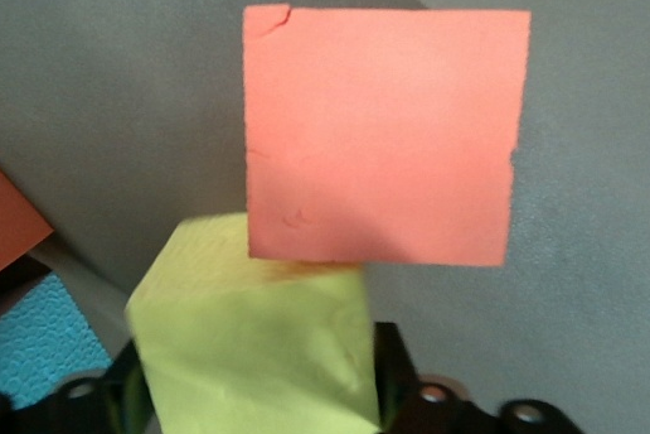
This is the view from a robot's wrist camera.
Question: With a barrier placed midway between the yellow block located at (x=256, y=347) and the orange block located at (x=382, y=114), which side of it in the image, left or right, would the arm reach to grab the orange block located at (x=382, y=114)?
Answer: Right.

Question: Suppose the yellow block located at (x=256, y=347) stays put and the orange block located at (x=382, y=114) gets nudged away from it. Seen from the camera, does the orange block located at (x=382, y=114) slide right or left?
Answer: Right.

